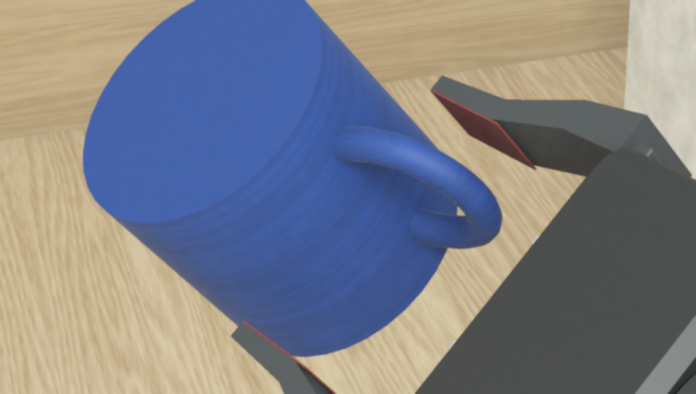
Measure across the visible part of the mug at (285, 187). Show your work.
Real size ≈ 11.5 cm
Opposite edges: (141, 40), (405, 309)
Size in the image = √((405 - 141)² + (309 - 40)²) = 377 px
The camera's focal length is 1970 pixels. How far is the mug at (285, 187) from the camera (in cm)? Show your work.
Distance = focal length × real size / size in the image = 1970 × 11.5 / 377 = 60.1 cm
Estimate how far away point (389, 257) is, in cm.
58.5
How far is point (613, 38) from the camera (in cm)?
365.0
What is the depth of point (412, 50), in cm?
350.7
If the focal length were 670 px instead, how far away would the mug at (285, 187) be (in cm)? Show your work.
Distance = focal length × real size / size in the image = 670 × 11.5 / 377 = 20.4 cm
